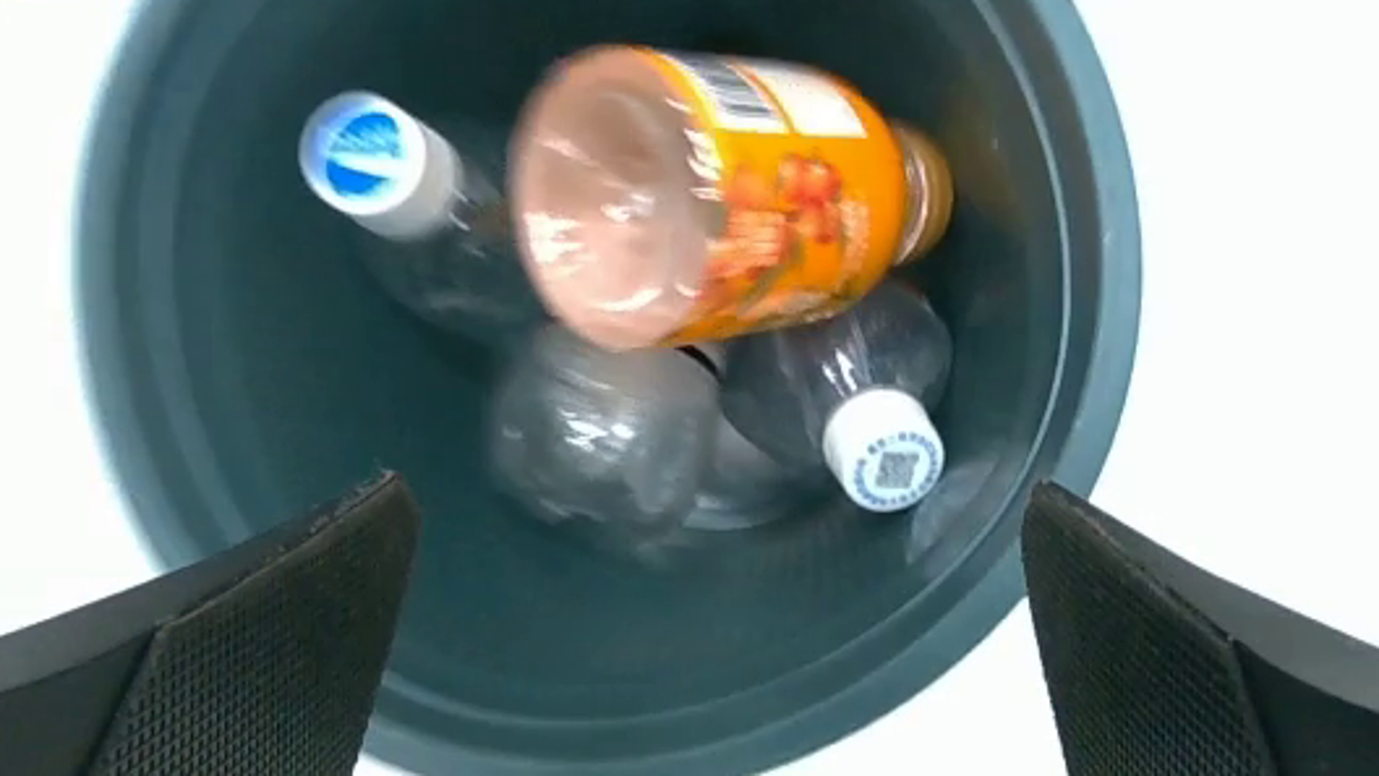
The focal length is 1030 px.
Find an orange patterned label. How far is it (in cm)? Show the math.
Location: (795, 158)
Edges: (772, 64), (793, 322)
Size in the image = sqrt((793 - 772)^2 + (322 - 64)^2) = 259 px
Real size: about 6.3 cm
Distance = focal length * real size / size in the image = 1030 * 6.3 / 259 = 25.1 cm
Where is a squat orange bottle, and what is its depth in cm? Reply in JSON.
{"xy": [696, 197], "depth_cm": 22.0}
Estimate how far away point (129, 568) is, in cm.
47.8
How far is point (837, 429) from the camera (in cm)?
28.0
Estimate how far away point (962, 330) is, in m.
0.303
